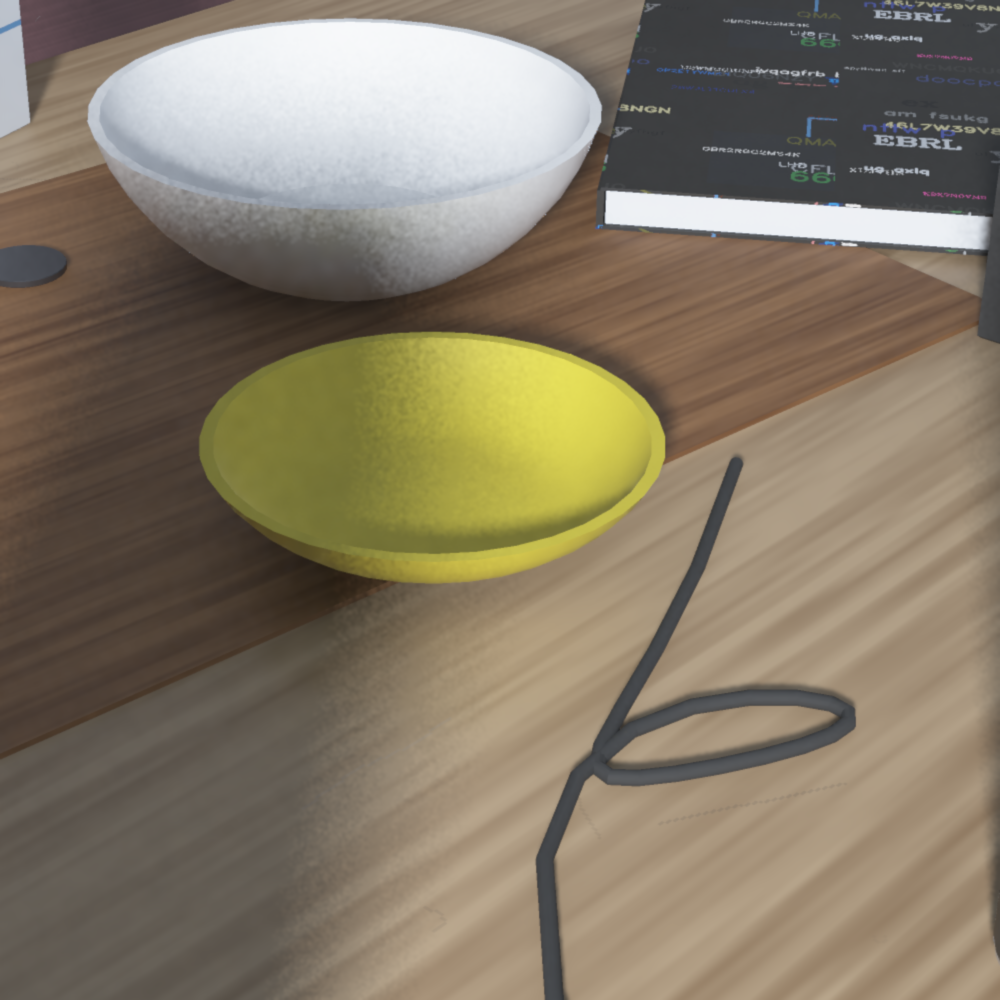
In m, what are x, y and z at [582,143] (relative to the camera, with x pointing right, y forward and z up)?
(0.021, 0.600, 0.091)

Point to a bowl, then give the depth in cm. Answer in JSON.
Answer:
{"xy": [343, 148], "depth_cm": 67.5}

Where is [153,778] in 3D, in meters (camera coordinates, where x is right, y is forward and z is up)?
(-0.065, 0.444, -0.052)

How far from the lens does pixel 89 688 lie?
46.6 cm

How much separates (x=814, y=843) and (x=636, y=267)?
24.2 cm

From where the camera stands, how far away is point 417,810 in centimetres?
43.7

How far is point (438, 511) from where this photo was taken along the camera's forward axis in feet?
1.701

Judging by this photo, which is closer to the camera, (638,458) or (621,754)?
(621,754)

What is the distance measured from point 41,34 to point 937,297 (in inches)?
25.69

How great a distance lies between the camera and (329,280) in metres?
0.588

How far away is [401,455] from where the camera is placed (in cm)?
53.9

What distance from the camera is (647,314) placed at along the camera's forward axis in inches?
24.11

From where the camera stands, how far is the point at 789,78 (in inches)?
28.56

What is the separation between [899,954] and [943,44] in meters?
0.420

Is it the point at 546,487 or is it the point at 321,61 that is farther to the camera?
the point at 321,61

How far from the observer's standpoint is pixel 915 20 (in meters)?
0.773

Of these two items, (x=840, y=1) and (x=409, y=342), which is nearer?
(x=409, y=342)

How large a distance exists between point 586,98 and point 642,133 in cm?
6.0
